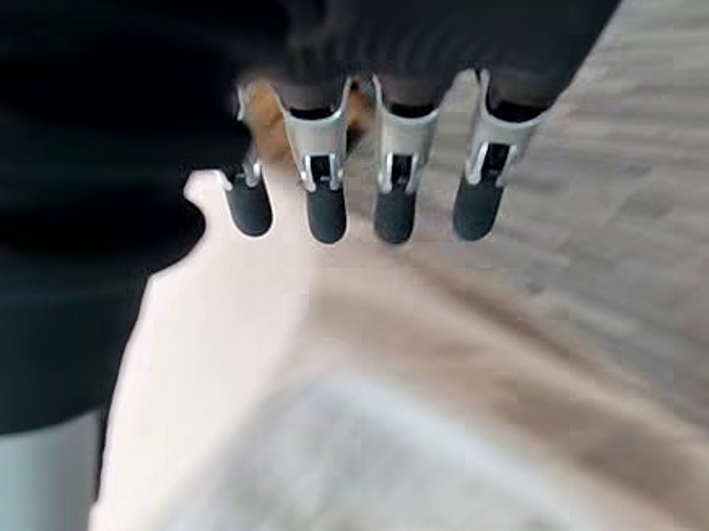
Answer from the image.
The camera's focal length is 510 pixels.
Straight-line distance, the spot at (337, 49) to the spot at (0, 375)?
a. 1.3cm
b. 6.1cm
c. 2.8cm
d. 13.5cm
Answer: b
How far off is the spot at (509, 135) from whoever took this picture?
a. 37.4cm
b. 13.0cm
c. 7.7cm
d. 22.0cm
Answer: b
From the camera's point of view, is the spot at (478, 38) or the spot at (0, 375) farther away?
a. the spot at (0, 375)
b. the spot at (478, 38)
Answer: b
